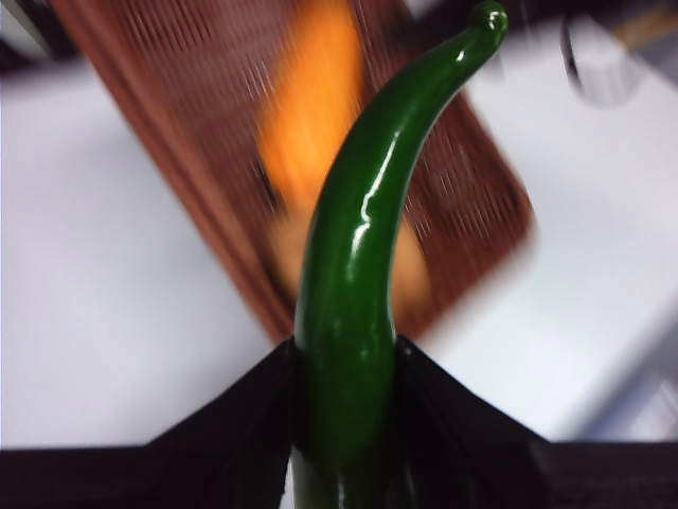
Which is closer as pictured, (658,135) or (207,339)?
(207,339)

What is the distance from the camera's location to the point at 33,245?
0.43m

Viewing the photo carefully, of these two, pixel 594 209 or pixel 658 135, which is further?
pixel 658 135

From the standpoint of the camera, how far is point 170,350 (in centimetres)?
40.0

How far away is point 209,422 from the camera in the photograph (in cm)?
8.6

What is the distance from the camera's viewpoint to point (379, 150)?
11.4cm

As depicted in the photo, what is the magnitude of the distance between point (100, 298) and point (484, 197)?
32.8 centimetres

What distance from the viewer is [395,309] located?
11.80 inches

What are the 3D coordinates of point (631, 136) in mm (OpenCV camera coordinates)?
(397, -166, 675)

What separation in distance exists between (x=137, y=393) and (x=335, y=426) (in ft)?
1.06

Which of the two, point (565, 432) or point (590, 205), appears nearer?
point (565, 432)

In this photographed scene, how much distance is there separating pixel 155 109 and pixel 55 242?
254 mm

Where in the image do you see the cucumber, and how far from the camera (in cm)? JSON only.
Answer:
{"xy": [366, 266], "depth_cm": 10.8}

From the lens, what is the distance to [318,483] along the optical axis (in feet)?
0.35

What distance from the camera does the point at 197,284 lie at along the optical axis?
0.44 meters

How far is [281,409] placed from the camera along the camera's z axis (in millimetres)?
103

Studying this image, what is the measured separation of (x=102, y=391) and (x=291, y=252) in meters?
0.23

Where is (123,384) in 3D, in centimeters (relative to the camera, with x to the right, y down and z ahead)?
(-17.5, 10.1, 37.8)
